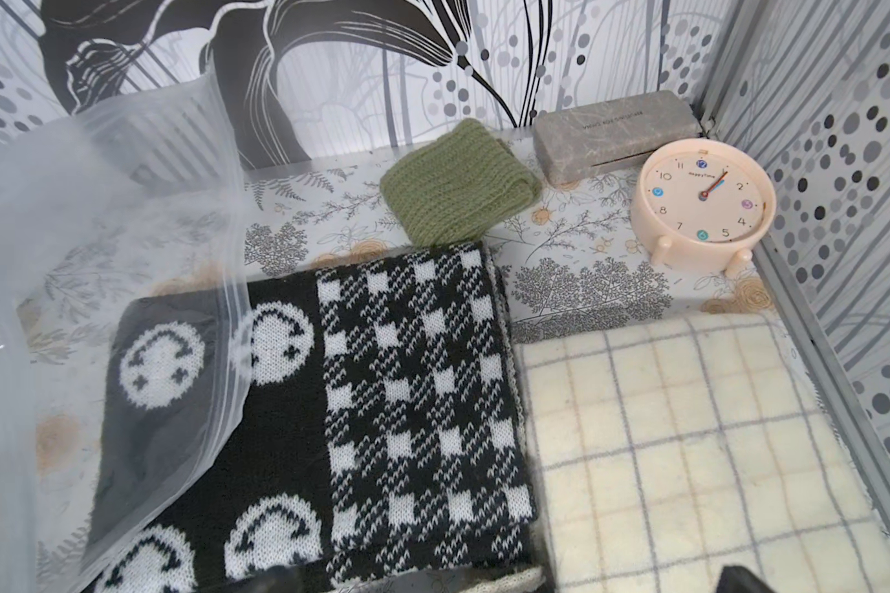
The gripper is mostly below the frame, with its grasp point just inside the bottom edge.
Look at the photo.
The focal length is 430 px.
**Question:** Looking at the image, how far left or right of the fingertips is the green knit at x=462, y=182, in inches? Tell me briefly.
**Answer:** Should be 1.7 inches left.

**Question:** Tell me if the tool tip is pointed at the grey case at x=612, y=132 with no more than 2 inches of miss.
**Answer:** Nope

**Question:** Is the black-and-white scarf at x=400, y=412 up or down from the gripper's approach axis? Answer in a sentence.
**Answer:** Move down.

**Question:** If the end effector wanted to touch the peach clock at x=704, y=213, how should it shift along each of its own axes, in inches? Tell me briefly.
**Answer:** 7.1 inches right, 0.4 inches up and 13.7 inches forward.

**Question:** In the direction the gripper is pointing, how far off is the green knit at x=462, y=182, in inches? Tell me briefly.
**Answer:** About 14.0 inches along the axis.

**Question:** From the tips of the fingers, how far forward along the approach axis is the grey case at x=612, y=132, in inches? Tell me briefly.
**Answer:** 16.4 inches ahead.

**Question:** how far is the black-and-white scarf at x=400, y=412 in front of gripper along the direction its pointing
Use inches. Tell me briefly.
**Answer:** Still 7.9 inches.

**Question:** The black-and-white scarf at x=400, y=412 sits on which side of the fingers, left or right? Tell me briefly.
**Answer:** Left, that's it.

